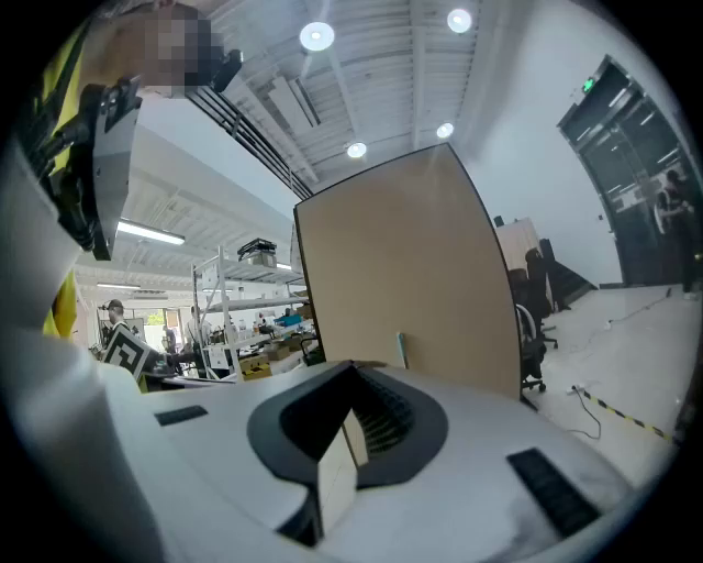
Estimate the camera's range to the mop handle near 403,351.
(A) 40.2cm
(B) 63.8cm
B
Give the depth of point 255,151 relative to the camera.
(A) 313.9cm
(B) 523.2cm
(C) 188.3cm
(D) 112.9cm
C
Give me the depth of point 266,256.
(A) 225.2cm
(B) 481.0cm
A
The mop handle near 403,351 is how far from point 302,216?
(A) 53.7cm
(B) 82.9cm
B
